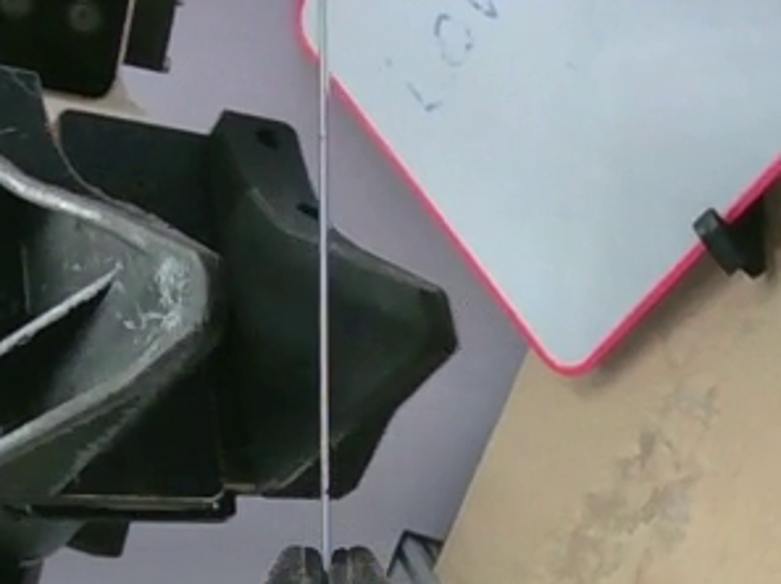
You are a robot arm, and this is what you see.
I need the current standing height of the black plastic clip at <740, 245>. 3.2 centimeters
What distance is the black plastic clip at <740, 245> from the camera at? 53.1 centimeters
